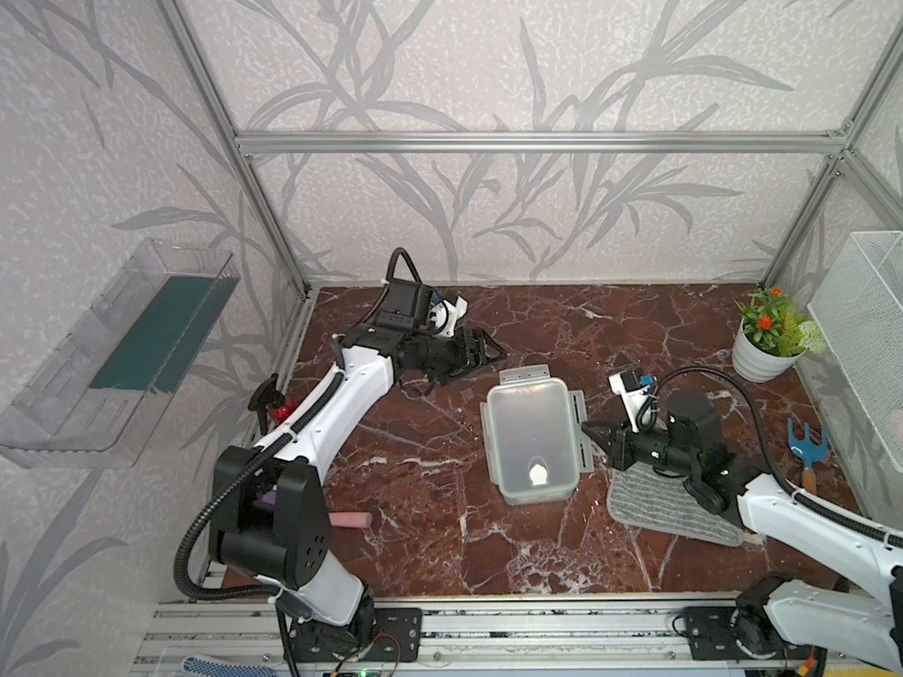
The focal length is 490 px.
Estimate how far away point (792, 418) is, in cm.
98.6
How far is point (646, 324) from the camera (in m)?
1.155
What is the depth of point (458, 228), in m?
1.145
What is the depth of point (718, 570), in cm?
81.2
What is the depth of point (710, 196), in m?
1.085
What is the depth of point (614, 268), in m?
1.240
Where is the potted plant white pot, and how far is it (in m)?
(750, 362), 0.990 m
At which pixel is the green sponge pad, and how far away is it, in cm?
(161, 350), 63.8 cm
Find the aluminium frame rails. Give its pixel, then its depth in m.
(840, 142), 0.952 m
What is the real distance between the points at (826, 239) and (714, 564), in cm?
71.5
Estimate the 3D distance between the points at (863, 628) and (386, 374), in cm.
58.3
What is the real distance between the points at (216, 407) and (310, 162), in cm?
51.9
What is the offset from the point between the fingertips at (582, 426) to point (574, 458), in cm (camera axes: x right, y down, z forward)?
-1.3, 5.6, 0.6
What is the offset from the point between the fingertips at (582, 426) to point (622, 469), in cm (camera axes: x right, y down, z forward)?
4.7, 4.6, -9.1
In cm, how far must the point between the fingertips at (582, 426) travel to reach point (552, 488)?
11.9
